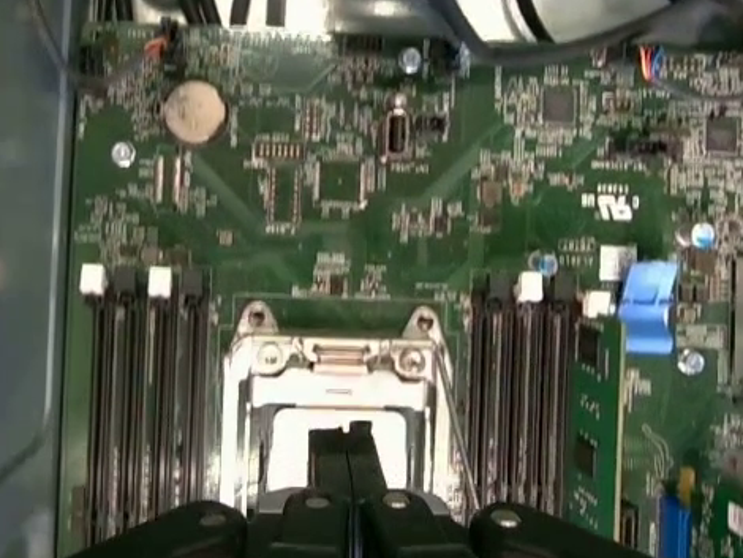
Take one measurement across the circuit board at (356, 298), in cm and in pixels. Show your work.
Actual size ~ 22.5 cm
Edge pixels: (69, 289), (732, 311)
Apparent size = sqrt((732 - 69)**2 + (311 - 289)**2) = 663 px
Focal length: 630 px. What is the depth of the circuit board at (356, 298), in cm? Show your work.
Distance = focal length * actual size / apparent size = 630 * 22.5 / 663 = 21.4 cm
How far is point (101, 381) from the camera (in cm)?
20.4
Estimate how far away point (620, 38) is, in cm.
20.4
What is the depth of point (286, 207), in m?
0.209
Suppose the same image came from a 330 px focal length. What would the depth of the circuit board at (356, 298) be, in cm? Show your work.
Distance = focal length * actual size / apparent size = 330 * 22.5 / 663 = 11.2 cm
